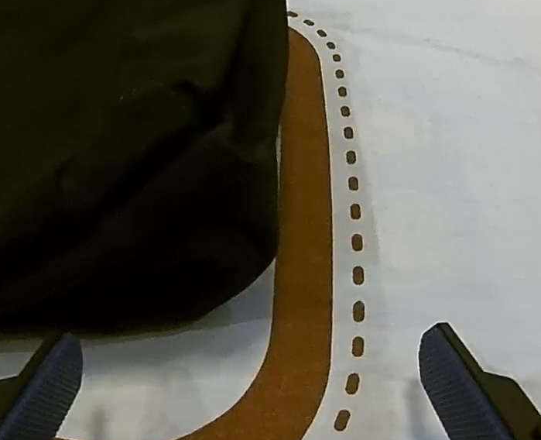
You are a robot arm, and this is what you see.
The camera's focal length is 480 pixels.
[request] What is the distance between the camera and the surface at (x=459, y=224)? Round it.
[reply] 0.15 m
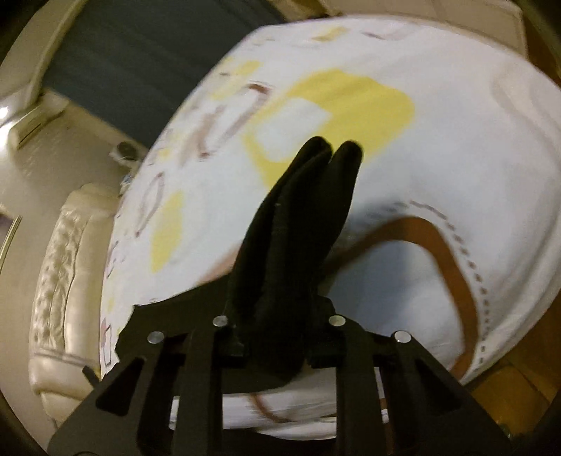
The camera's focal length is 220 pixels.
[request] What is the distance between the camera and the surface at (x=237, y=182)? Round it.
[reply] 0.35 m
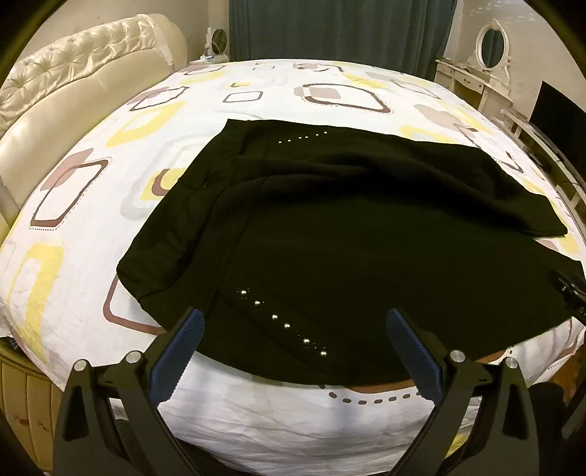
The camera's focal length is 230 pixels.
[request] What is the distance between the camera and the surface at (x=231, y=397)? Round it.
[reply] 0.13 m
